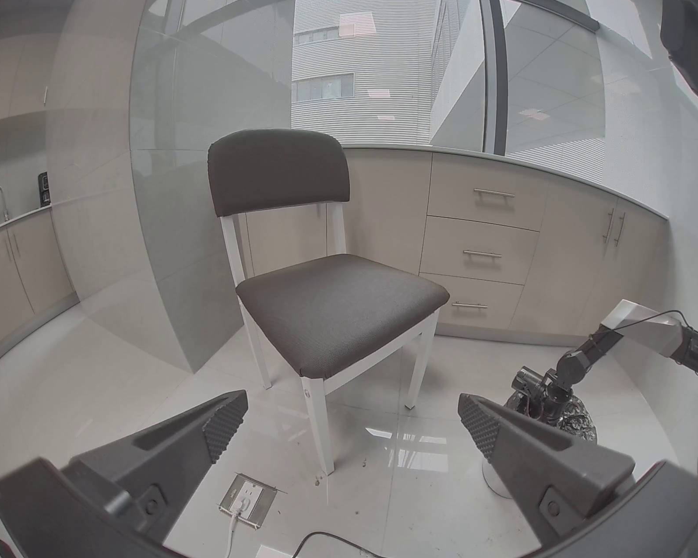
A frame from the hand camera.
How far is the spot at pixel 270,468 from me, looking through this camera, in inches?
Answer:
I'd say 18.8 inches.
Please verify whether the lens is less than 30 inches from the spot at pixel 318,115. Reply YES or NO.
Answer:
NO
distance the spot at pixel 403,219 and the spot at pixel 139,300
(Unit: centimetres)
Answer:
About 102.3 centimetres.
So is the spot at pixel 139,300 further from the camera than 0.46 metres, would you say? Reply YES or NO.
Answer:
YES
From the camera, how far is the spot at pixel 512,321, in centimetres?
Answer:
86.5 centimetres from the camera.
